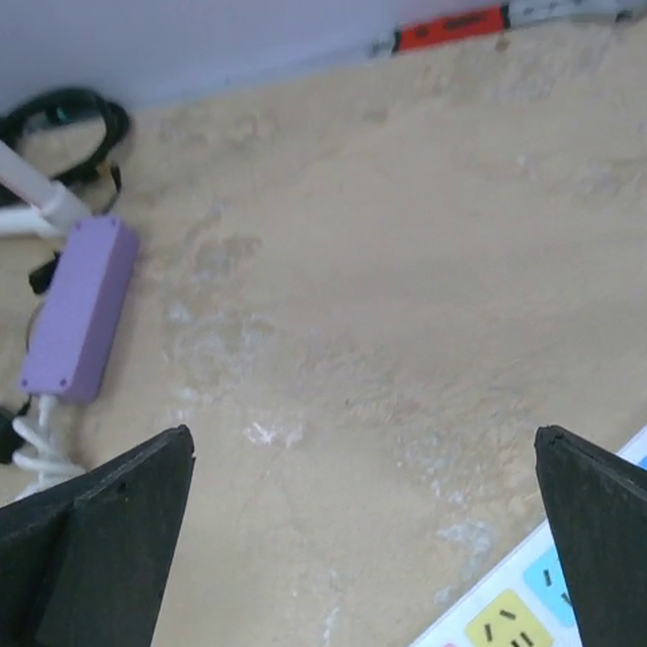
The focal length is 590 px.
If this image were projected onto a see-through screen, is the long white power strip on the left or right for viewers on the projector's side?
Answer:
Right
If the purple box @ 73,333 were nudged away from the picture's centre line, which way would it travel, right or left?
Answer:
Left
